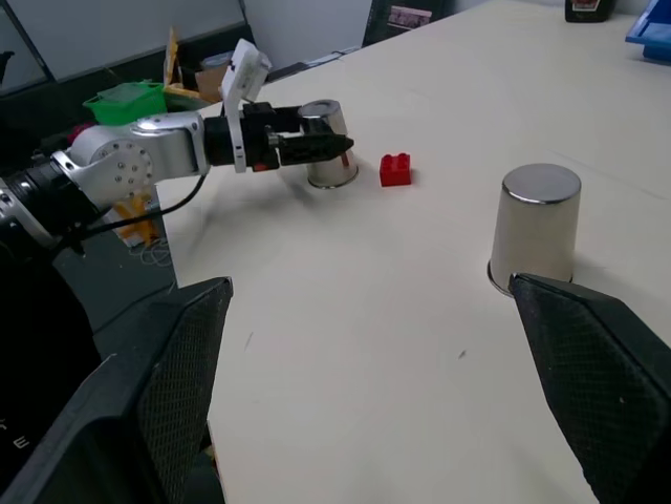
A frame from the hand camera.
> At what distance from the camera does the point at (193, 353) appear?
The depth is 7.6 cm.
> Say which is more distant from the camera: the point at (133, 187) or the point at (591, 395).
It would be the point at (133, 187).
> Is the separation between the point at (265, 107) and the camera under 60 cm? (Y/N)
Y.
